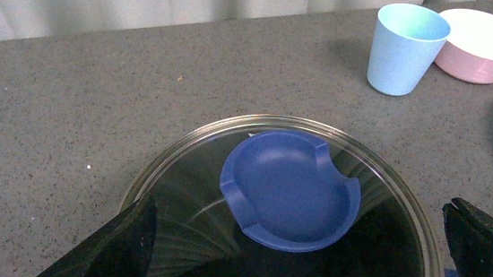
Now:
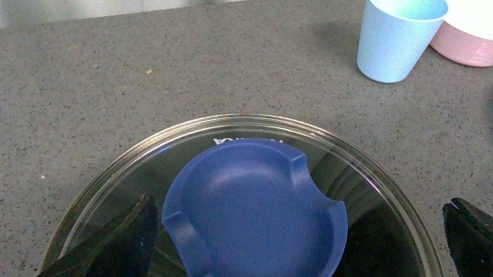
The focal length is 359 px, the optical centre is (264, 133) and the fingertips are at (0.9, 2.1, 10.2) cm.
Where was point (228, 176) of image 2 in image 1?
[267, 157]
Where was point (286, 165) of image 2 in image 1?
[312, 151]
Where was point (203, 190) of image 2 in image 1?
[249, 166]
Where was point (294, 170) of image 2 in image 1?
[318, 155]
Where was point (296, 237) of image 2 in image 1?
[319, 204]
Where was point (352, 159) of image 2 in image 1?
[365, 156]
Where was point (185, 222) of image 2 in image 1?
[236, 188]
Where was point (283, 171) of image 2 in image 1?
[310, 155]
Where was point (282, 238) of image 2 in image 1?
[309, 205]
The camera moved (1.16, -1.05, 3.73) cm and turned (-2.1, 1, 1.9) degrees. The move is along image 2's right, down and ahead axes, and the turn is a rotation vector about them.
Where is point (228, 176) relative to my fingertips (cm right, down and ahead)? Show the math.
Same point in image 1: (267, 157)
Lens distortion: small
With the camera's turn undone = (267, 157) rotated by (2.1, -1, -1.9) degrees = (261, 144)
Disparity in x = 261 - 228 = 33 px
Pixels from centre = 261 - 264 = -3 px
Depth = (focal length * move right - pixels from centre * move ahead) / disparity = (359 * 1.16 - (-3) * 3.73) / 33 = (416.44 - (-11.19)) / 33 = 427.63 / 33 = 13.0 cm
Right of the camera = (x - centre x) * depth / focal length = (228 - 264) * 13.0 / 359 = -1.3 cm
Down from the camera = (y - centre y) * depth / focal length = (176 - 133) * 13.0 / 359 = 1.6 cm
Offset = (right, down, depth) - fingertips = (-1.3, 1.6, 13.0) - (0.9, 2.1, 10.2) = (-2.2, -0.5, 2.8) cm
Between the fingers? no
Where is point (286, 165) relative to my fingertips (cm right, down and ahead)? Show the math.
Same point in image 1: (312, 151)
Lens distortion: small
With the camera's turn undone = (312, 151) rotated by (2.1, -1, -1.9) degrees = (306, 136)
Disparity in y = 136 - 165 = -29 px
Pixels from centre = 136 - 133 = 3 px
Depth = (focal length * move down - pixels from centre * move ahead) / disparity = (359 * (-1.05) - 3 * 3.73) / (-29) = (-376.95 - 11.19) / (-29) = -388.14 / (-29) = 13.4 cm
Right of the camera = (x - centre x) * depth / focal length = (286 - 264) * 13.4 / 359 = 0.8 cm
Down from the camera = (y - centre y) * depth / focal length = (165 - 133) * 13.4 / 359 = 1.2 cm
Offset = (right, down, depth) - fingertips = (0.8, 1.2, 13.4) - (0.9, 2.1, 10.2) = (-0.1, -0.9, 3.2) cm
Between the fingers? no
